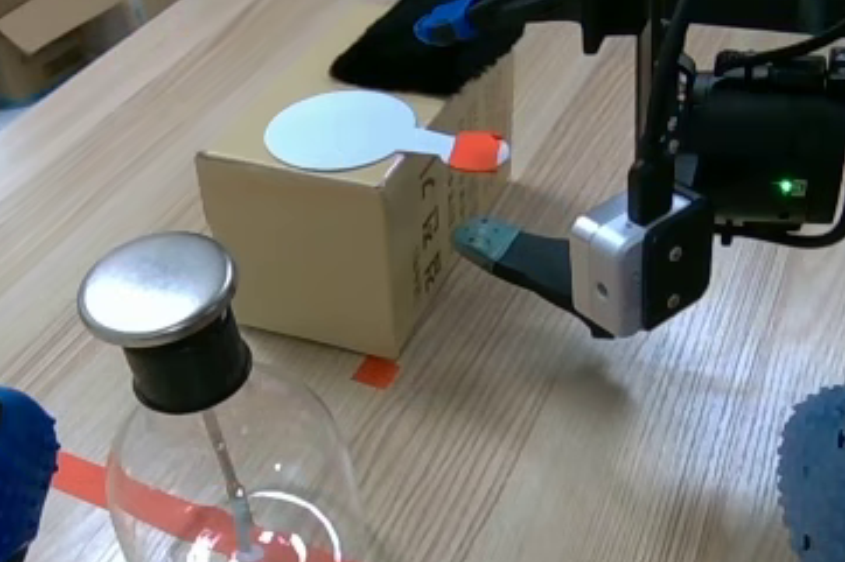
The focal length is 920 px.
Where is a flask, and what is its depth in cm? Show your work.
Position in the image: (232, 495)
Edges: (108, 468), (321, 404)
Size in pixels = √((321 − 108)² + (468 − 404)²) = 222 px
Physical size ≈ 7.8 cm
Depth = focal length × physical size / size in pixels = 920 × 7.8 / 222 = 32.3 cm
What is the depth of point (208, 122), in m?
0.647
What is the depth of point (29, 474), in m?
0.106
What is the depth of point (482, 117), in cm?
48.4
